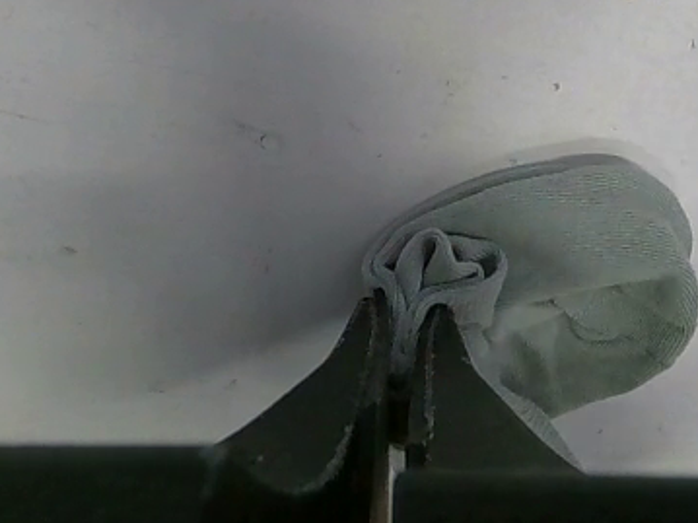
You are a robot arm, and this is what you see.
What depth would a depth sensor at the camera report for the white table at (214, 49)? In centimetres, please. The camera is 11.7cm from the white table at (214, 49).
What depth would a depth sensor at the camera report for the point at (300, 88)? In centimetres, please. The camera is 12.6cm from the point at (300, 88).
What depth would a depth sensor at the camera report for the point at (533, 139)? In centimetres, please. The camera is 15.2cm from the point at (533, 139).
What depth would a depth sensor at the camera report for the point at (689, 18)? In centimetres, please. The camera is 14.9cm from the point at (689, 18).
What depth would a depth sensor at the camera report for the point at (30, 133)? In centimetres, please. The camera is 11.5cm from the point at (30, 133).
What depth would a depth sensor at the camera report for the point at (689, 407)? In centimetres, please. The camera is 24.7cm from the point at (689, 407).
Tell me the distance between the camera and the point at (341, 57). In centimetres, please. I'd say 12.6cm.
